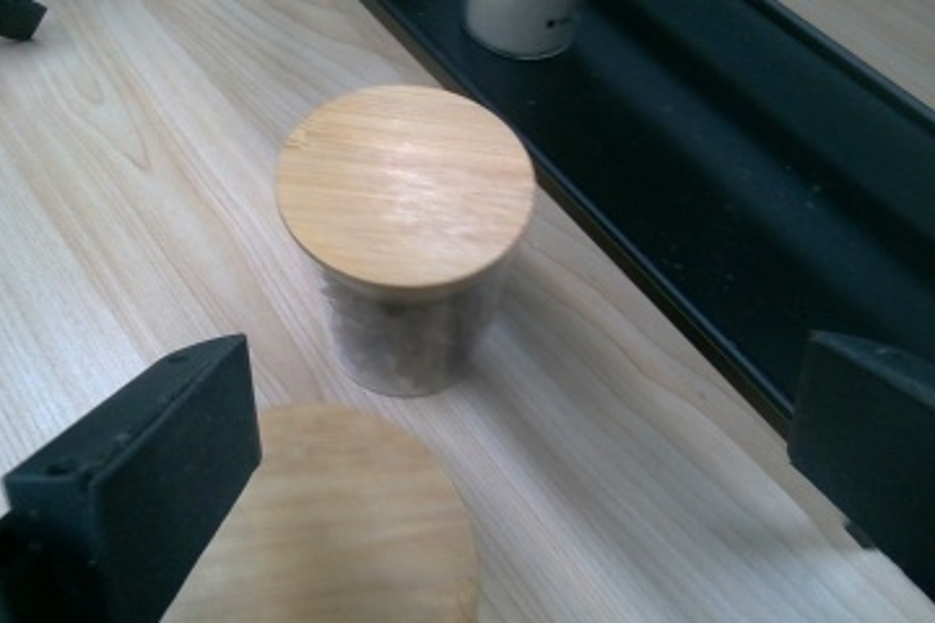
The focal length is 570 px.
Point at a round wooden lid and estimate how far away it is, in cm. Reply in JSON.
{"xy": [406, 175], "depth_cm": 14.7}
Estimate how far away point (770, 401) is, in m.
0.204
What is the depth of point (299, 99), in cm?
27.1
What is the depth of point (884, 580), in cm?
19.5
